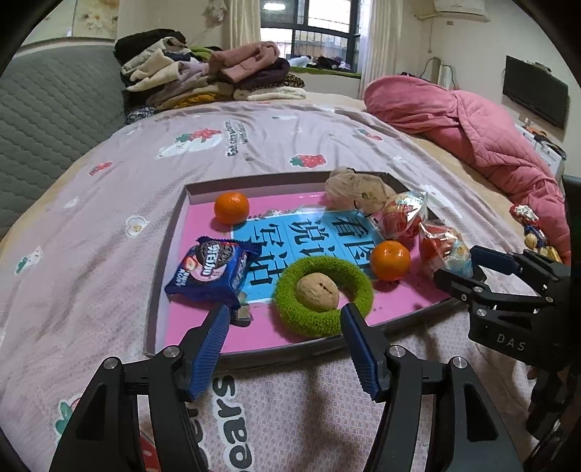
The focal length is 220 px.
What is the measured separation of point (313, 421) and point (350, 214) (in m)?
0.229

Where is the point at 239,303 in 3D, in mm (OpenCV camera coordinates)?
(-36, 41, 163)

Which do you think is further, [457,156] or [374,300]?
[457,156]

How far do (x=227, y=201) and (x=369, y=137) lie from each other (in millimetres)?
456

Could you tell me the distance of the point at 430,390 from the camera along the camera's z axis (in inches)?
2.37

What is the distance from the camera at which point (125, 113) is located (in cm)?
79.0

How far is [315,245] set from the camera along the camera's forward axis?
0.224 metres

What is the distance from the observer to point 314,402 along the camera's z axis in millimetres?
120

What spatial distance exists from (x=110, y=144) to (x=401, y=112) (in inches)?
39.41

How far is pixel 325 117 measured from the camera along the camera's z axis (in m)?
0.607

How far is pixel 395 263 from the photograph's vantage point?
17.5 centimetres

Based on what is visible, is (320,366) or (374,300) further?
(374,300)

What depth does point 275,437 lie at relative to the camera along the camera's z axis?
102 mm

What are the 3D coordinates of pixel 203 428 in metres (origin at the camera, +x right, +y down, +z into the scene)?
(-0.054, 0.115, 0.102)

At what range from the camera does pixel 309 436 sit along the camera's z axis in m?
0.103

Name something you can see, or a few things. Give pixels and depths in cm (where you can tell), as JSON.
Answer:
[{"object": "green ring", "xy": [288, 297]}, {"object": "bed", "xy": [109, 203], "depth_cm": 26.9}]

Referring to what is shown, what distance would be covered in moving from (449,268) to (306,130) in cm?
47.4
